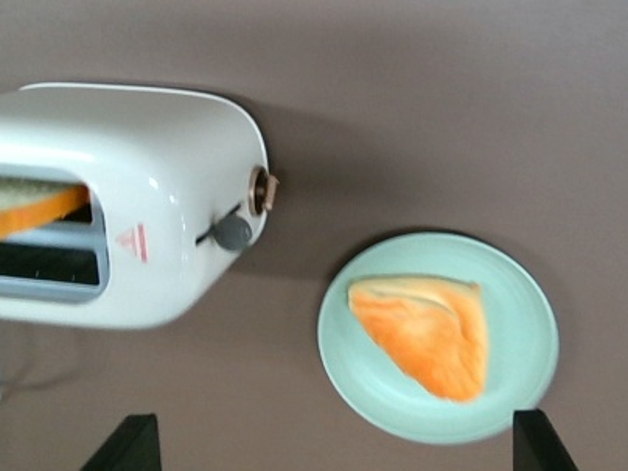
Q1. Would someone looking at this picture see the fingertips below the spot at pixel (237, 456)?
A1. nope

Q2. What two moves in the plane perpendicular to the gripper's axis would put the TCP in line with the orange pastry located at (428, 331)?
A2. right 46 mm and down 90 mm

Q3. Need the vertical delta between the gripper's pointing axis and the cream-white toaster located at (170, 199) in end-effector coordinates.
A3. up 29 mm

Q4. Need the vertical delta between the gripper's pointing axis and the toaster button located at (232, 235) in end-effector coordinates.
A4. up 4 mm

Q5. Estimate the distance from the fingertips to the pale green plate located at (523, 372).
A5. 392 mm

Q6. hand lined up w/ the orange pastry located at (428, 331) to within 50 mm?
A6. nope

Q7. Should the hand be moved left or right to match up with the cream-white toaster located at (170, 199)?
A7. left

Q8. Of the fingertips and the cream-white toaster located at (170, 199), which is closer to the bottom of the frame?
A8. the fingertips

